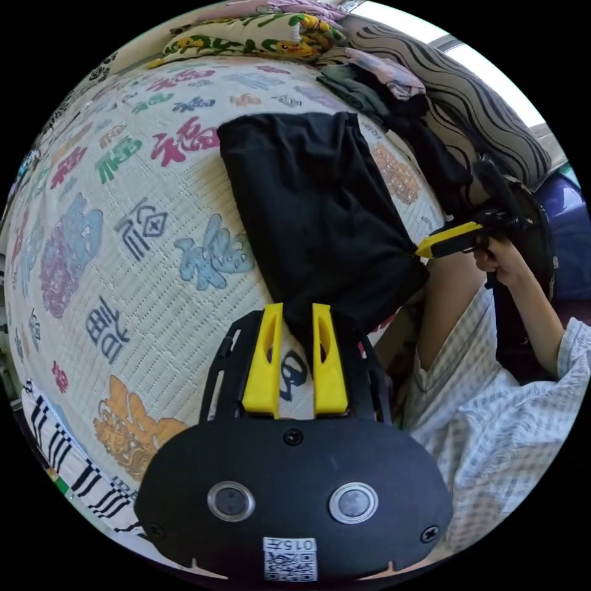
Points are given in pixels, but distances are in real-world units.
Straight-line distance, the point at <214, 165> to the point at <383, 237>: 0.249 meters.
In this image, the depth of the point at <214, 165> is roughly 0.167 meters.
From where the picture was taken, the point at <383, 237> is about 0.215 meters away.
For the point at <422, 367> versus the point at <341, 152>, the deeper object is the point at <422, 367>.
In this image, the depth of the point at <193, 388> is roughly 0.152 meters.
